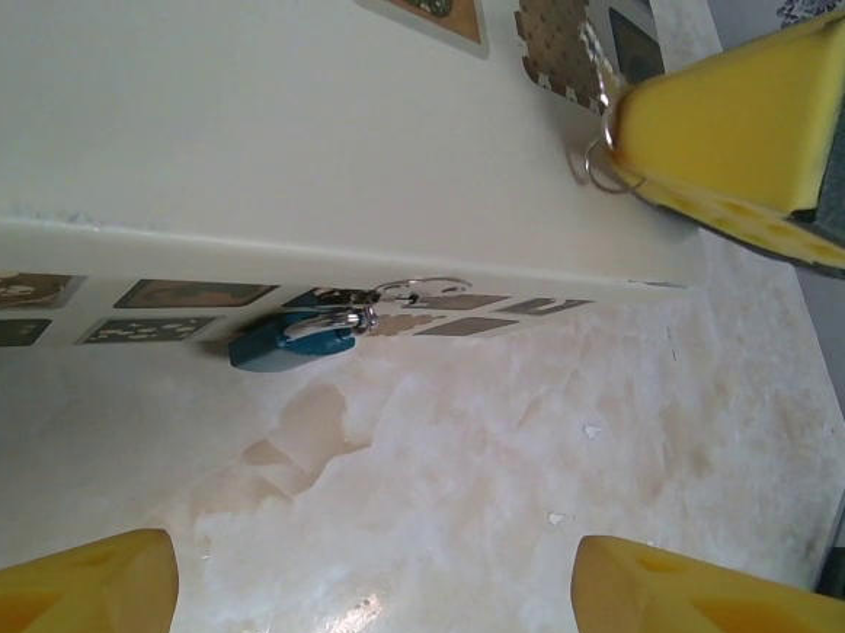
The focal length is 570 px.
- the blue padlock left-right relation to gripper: Left
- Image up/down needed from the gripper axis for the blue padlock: Up
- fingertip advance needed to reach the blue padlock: 0.05 meters
